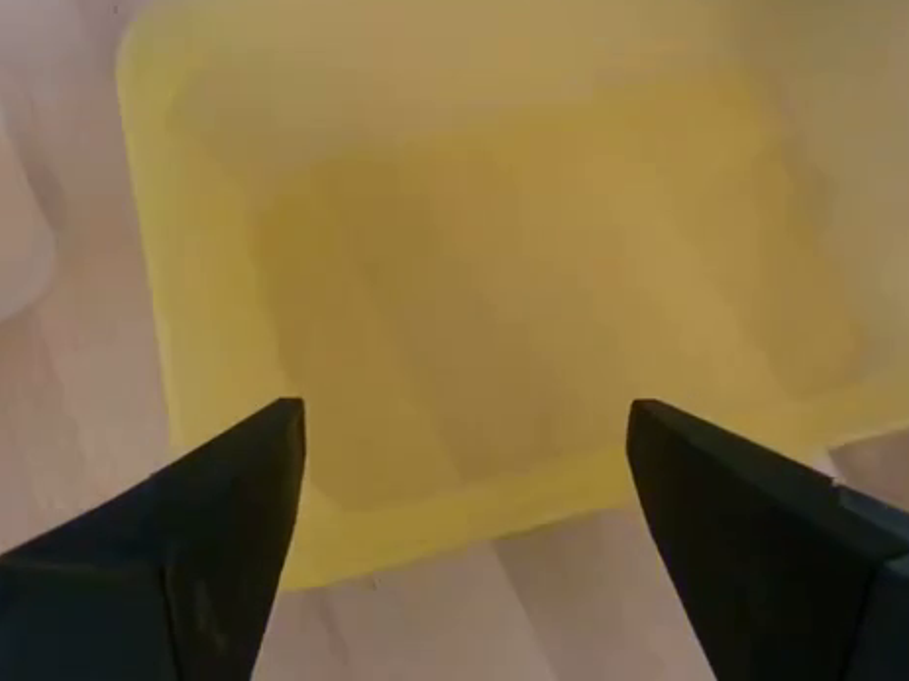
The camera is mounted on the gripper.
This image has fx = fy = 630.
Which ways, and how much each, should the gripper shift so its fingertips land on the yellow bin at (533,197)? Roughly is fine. 3 cm to the right, 2 cm up and 11 cm forward, gripper frame.
